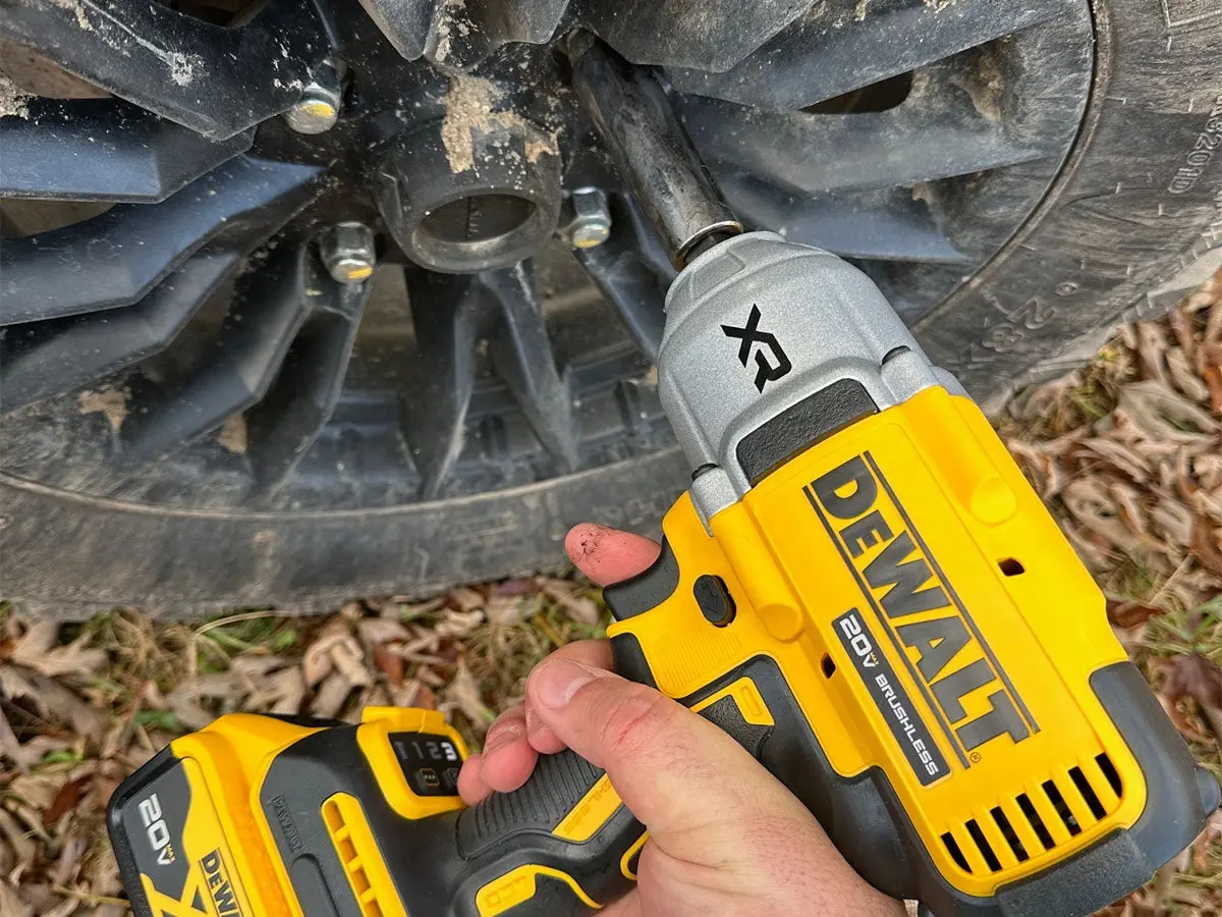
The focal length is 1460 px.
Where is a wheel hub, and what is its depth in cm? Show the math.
Pixel: (470, 192)
Edge pixels: (380, 207), (558, 175)
Size in pixels = √((558 − 380)² + (207 − 175)²) = 181 px
Actual size ≈ 7.6 cm
Distance = focal length × actual size ÷ size in pixels = 1460 × 7.6 ÷ 181 = 61.3 cm
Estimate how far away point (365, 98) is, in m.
0.590
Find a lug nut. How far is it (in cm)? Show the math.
Pixel: (319, 100)
Edge pixels: (300, 132), (341, 61)
Size in pixels = √((341 − 300)² + (132 − 61)²) = 82 px
Actual size ≈ 3.2 cm
Distance = focal length × actual size ÷ size in pixels = 1460 × 3.2 ÷ 82 = 57.0 cm
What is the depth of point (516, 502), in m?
0.835
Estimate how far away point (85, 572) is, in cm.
74.6
